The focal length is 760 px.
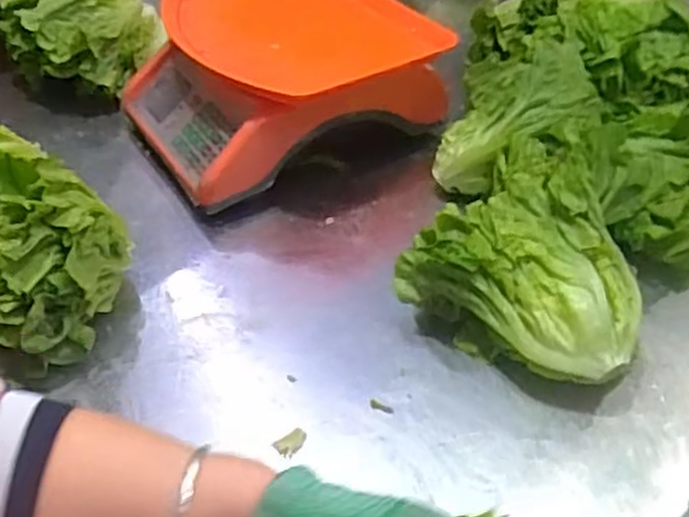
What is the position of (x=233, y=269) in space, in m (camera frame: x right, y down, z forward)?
(-0.106, 0.010, 0.712)

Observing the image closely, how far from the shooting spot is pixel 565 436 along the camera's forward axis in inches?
21.96

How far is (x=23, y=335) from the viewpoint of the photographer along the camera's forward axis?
559 millimetres

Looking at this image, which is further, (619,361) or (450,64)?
(450,64)

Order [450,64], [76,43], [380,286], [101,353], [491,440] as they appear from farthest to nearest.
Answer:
[450,64]
[76,43]
[380,286]
[101,353]
[491,440]

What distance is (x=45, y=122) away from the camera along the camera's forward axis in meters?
0.903

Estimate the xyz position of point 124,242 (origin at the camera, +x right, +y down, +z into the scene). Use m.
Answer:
(-0.188, -0.013, 0.629)

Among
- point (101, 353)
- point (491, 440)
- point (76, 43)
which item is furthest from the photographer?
point (76, 43)

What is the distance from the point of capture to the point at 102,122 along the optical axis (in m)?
0.893

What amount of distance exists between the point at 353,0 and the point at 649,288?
0.451 m

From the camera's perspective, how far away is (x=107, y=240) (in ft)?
1.971

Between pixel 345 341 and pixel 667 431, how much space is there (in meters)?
0.245

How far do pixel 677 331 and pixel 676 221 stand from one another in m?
0.090

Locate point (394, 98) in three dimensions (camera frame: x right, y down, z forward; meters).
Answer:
(0.050, -0.167, 0.806)

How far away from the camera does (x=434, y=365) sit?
61.0 cm

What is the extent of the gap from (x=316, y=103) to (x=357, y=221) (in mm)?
122

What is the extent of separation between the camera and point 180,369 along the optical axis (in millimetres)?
598

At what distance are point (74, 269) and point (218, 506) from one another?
0.303 meters

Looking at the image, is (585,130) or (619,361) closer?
(619,361)

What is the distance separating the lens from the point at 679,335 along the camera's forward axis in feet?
2.106

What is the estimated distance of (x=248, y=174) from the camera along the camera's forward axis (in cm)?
75.7

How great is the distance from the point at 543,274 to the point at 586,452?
0.435ft
